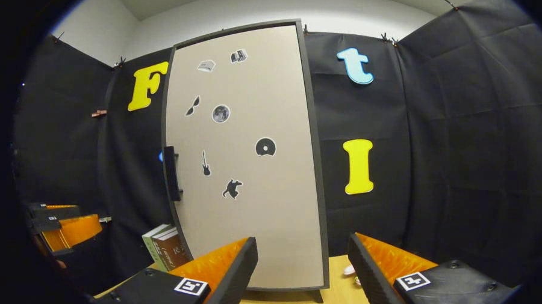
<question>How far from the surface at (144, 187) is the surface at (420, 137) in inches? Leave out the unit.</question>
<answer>56.0</answer>
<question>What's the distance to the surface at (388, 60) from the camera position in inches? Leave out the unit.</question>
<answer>32.1</answer>
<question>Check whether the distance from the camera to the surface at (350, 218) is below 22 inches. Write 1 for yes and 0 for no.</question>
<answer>0</answer>
